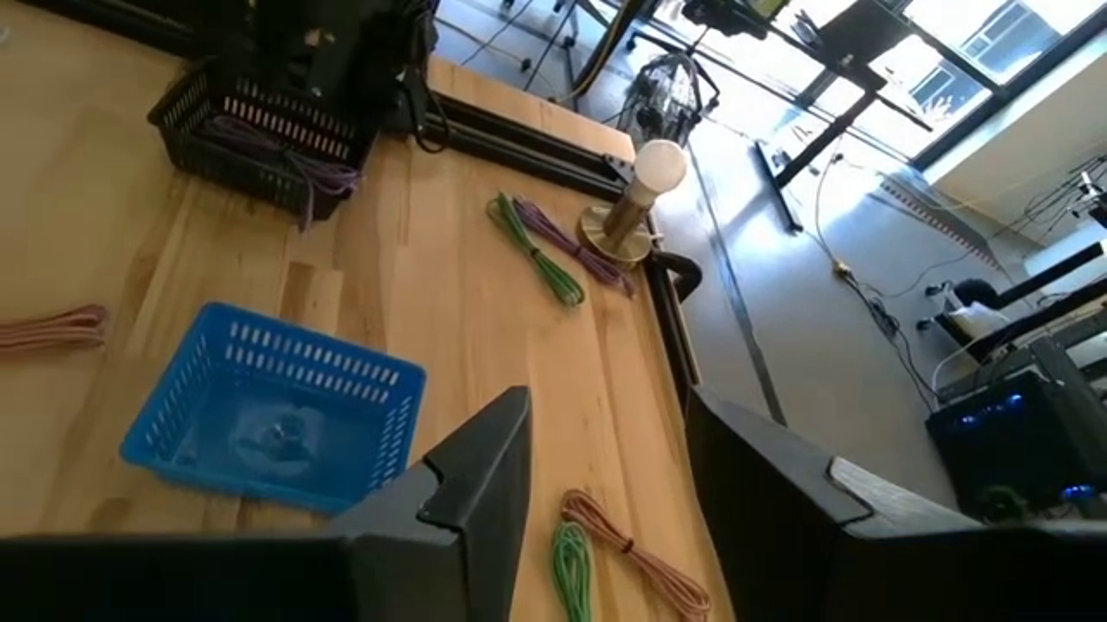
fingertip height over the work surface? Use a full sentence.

The tool tip's height over the work surface is 34.4 cm.

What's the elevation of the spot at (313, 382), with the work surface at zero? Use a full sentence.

The spot at (313, 382) is 1.5 cm above the work surface.

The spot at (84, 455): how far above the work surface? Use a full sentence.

Measured up from the work surface, the spot at (84, 455) is at 0.0 cm.

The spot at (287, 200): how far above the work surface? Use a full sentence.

The spot at (287, 200) is 1.6 cm above the work surface.

